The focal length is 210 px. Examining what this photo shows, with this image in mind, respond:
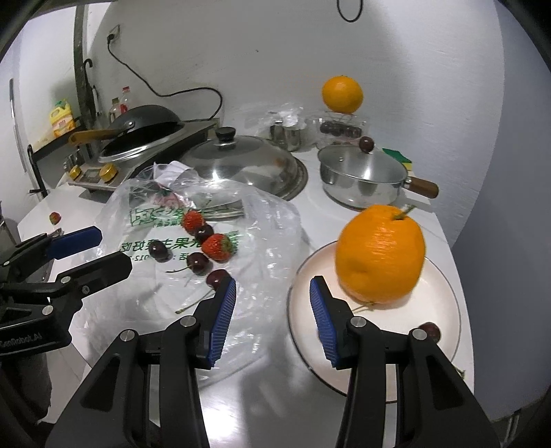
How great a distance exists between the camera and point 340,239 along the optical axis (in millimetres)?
197

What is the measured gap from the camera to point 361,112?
50.2cm

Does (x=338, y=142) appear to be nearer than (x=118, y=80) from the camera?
Yes

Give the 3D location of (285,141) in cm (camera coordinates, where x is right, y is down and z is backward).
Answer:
(3.4, -22.1, -53.0)

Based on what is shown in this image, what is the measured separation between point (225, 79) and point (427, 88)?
615 millimetres

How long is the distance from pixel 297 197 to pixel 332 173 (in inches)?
3.17

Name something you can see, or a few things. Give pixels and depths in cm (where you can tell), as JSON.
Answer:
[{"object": "cherry", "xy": [429, 332]}, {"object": "white plate", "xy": [444, 303], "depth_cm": 16.2}, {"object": "clear plastic bag", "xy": [262, 221]}, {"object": "big domed lid", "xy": [241, 162], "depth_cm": 36.1}, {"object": "stray strawberry", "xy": [54, 218]}, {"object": "large orange", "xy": [381, 253], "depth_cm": 15.2}]

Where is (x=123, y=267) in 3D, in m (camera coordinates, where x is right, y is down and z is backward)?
(-0.095, 0.027, -0.109)

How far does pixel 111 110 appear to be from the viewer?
24.95 inches

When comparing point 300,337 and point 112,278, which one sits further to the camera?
point 300,337

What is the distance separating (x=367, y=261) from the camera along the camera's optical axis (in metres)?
0.158

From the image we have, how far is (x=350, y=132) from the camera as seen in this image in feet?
1.377

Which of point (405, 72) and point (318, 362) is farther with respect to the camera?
point (405, 72)

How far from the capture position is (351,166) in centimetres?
35.4

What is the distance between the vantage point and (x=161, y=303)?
207 mm

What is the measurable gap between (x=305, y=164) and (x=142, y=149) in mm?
388

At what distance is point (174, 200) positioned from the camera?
312mm

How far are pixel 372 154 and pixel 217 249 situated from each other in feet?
1.010
